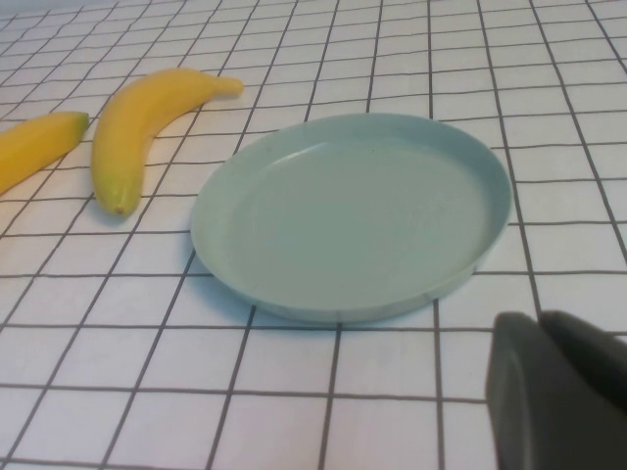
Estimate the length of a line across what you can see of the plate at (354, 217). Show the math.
Actual span: about 18.5 cm
Opposite edges: (192, 217), (507, 217)
Span in the image = 507 - 192 = 315 px
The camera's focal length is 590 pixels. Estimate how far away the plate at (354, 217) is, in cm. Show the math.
Distance = focal length * actual span / span in the image = 590 * 18.5 / 315 = 34.7 cm
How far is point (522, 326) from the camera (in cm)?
10.8
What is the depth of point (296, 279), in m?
0.333
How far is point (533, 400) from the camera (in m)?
0.083
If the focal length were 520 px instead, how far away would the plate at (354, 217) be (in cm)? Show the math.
Distance = focal length * actual span / span in the image = 520 * 18.5 / 315 = 30.5 cm
